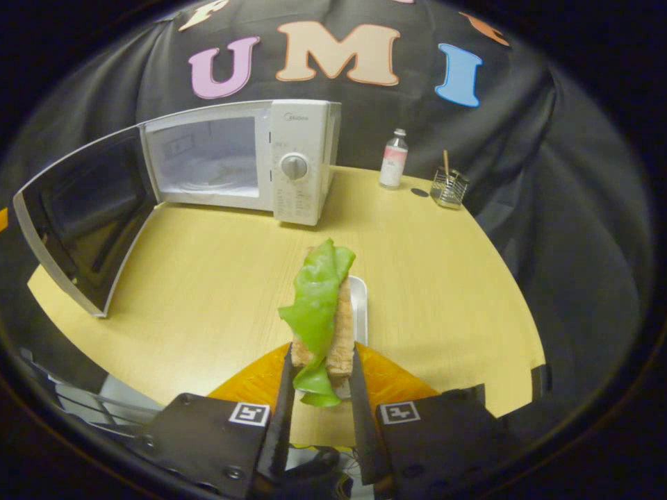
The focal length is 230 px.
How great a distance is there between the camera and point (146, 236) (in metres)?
0.351

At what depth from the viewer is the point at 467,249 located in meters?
0.437

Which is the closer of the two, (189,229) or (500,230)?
(189,229)

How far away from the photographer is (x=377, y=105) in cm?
54.0

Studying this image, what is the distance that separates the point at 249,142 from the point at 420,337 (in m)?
0.463

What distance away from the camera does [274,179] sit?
1.170ft

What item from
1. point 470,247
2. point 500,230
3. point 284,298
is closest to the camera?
point 284,298

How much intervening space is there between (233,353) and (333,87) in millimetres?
764

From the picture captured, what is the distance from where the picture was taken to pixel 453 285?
34.8 cm

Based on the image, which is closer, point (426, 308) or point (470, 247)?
point (426, 308)

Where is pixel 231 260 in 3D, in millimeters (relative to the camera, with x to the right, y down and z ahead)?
(-166, 18, 337)

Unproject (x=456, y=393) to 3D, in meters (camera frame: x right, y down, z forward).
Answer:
(0.053, 0.066, 0.063)

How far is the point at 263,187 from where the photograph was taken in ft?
1.264

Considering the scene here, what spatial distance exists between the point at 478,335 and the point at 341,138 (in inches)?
27.38

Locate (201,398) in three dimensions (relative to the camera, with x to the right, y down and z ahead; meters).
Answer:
(-0.052, 0.068, 0.058)

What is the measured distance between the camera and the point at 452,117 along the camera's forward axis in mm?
529

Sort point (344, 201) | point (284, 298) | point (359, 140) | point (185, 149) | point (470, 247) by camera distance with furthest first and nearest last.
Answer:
point (359, 140), point (344, 201), point (470, 247), point (185, 149), point (284, 298)

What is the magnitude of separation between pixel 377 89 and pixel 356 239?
0.542m

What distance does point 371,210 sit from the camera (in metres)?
0.509

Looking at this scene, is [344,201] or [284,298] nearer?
[284,298]

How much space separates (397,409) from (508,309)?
398 millimetres

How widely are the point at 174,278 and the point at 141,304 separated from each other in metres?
0.079

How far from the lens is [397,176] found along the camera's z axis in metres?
0.589
